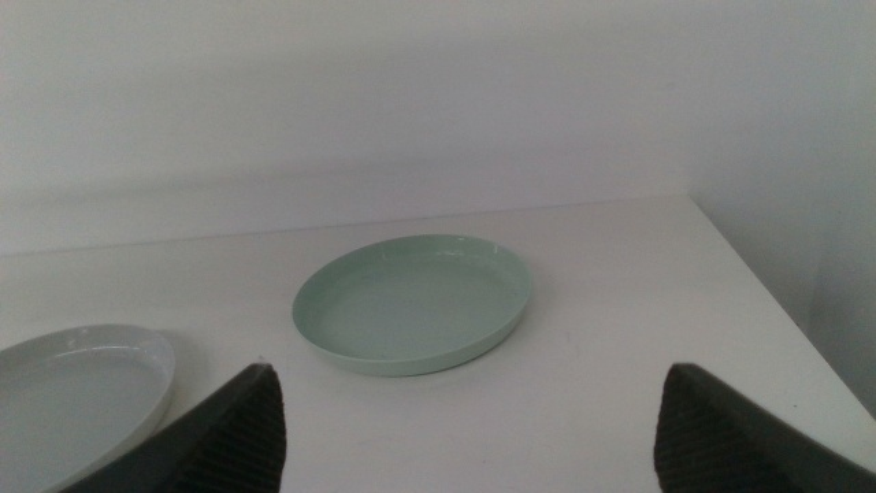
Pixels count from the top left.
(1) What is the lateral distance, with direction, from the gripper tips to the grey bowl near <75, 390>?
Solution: Left 25.9 centimetres.
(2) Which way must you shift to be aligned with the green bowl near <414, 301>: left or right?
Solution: Left.
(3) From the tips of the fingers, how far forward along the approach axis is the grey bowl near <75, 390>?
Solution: ~27.0 centimetres.
